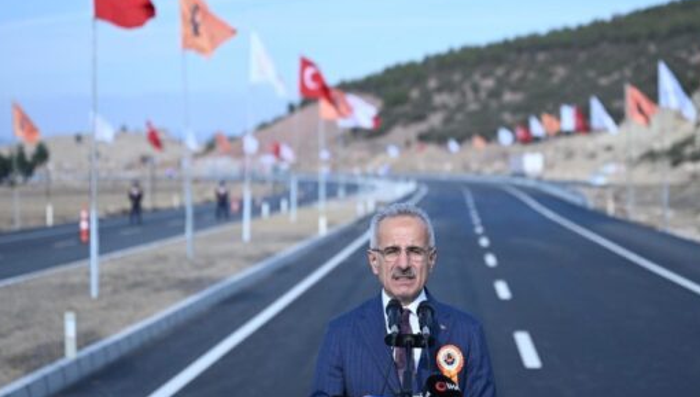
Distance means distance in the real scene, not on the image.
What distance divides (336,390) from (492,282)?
17.2m

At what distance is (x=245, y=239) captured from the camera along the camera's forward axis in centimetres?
3214

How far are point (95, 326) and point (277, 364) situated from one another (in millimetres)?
3600

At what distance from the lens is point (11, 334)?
14490mm

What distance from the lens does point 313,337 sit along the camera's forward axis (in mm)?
14635

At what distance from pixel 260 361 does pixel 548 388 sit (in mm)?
3433

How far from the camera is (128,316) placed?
16068 millimetres

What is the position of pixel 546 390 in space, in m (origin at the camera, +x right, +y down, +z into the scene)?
(1.85, 1.81, 10.75)

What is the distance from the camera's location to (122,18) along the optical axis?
18268 mm

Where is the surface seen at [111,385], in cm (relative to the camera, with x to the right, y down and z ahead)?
(-238, 187, 1164)

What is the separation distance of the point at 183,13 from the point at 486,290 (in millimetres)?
9521

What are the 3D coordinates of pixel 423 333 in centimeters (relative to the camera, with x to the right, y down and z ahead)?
(24, 45, 383)

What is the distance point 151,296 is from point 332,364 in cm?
1493

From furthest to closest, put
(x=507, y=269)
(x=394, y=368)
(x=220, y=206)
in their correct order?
(x=220, y=206) > (x=507, y=269) > (x=394, y=368)

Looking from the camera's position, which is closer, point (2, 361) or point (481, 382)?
point (481, 382)

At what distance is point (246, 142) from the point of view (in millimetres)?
40688

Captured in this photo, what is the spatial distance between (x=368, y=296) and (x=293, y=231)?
18.4 metres

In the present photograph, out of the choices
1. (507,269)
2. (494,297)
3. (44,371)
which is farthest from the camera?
(507,269)

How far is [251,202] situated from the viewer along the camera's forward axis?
66.1m

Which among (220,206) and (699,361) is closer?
(699,361)

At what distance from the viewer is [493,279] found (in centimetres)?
2165

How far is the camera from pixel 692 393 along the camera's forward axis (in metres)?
10.5

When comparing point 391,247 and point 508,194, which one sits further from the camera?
point 508,194
